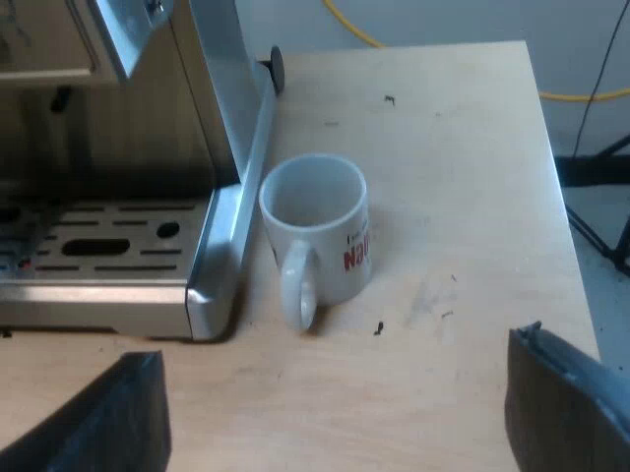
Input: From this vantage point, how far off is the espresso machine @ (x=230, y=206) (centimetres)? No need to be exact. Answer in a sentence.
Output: Looking through the camera, the espresso machine @ (x=230, y=206) is about 51 cm away.
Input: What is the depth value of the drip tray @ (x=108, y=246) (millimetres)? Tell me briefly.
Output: The depth of the drip tray @ (x=108, y=246) is 494 mm.
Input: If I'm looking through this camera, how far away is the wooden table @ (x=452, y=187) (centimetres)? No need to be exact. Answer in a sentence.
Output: Seen from the camera, the wooden table @ (x=452, y=187) lies at a depth of 58 cm.
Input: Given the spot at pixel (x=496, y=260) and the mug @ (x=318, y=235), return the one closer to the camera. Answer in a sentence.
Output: In this photo, of the spot at pixel (x=496, y=260) and the mug @ (x=318, y=235), the one closer to the camera is the mug @ (x=318, y=235).
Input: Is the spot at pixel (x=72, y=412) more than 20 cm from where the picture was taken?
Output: No
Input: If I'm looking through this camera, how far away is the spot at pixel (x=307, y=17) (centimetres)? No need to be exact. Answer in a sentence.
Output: In camera coordinates, the spot at pixel (x=307, y=17) has a depth of 119 cm.
